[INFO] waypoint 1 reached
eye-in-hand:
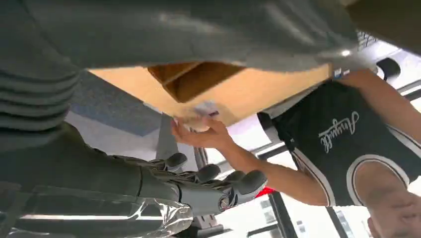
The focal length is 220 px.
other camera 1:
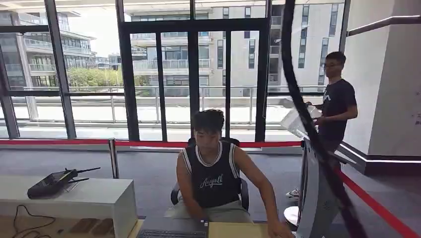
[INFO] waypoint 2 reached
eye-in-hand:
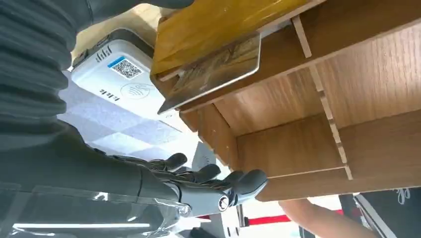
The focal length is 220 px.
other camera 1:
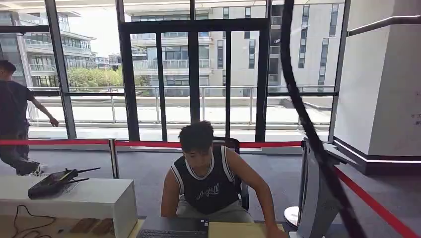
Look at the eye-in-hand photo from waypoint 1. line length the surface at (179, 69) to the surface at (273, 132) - 91.1 centimetres.
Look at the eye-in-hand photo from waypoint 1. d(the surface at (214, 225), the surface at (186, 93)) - 120.0 centimetres.
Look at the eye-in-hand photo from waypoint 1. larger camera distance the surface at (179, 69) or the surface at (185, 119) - The surface at (185, 119).
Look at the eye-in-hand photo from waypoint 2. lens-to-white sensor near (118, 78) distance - 20.9 centimetres.
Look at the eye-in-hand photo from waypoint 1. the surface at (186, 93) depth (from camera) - 26.3 centimetres.
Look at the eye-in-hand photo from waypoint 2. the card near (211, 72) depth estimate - 10.9 centimetres.
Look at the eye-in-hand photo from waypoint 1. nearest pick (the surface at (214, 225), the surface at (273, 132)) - The surface at (273, 132).
